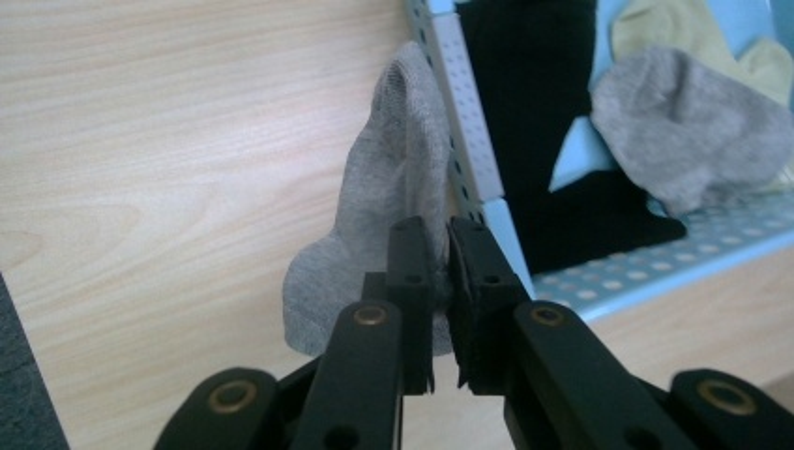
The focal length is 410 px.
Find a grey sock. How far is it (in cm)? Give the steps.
Position in the image: (699, 135)
Endpoints: (596, 86), (767, 183)
Span in pixels = √((767 − 596)² + (183 − 86)²) = 197 px
Physical span ≈ 11.4 cm
Distance = focal length × physical span / span in pixels = 410 × 11.4 / 197 = 23.7 cm
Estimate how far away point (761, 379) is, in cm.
31.5
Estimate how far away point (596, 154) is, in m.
0.27
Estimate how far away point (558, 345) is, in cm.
6.3
